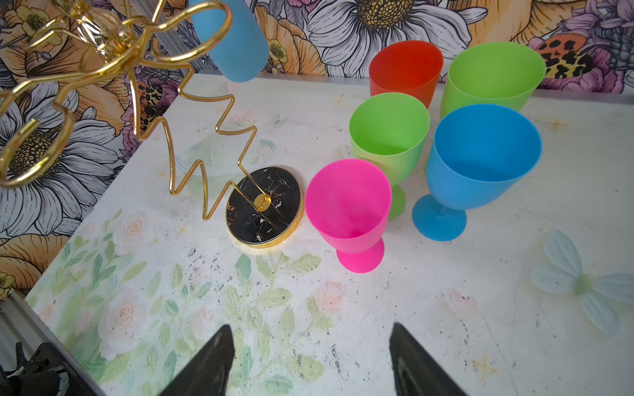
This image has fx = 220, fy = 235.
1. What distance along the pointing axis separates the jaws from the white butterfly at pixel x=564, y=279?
The white butterfly at pixel x=564, y=279 lies ahead of the gripper tips, along the gripper axis, by 14.7 cm.
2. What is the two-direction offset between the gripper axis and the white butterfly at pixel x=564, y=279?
The in-plane displacement from the gripper axis to the white butterfly at pixel x=564, y=279 amounts to 32.2 cm to the right and 11.0 cm down.
